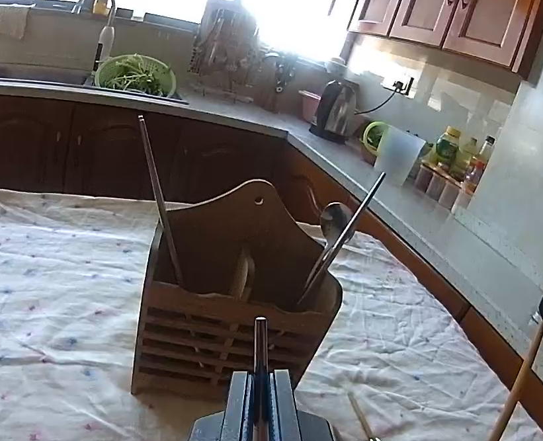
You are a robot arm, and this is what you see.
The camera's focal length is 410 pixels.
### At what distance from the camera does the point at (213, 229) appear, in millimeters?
329

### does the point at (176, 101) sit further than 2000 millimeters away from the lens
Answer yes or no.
no

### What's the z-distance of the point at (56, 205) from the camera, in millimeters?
532

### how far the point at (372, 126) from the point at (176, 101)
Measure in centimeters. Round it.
64

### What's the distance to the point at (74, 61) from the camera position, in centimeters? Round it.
150

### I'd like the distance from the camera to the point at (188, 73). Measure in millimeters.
1637

